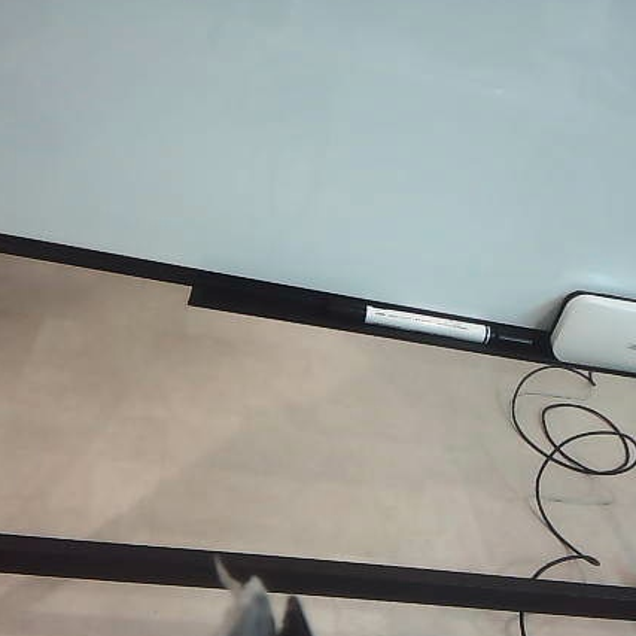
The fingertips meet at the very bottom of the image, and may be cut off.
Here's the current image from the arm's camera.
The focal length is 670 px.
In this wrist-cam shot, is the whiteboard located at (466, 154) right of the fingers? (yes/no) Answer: yes
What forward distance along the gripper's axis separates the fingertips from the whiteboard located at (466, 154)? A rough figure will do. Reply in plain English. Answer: Counting only the direction the gripper points, the whiteboard located at (466, 154) is ahead of the jaw tips by 43cm.
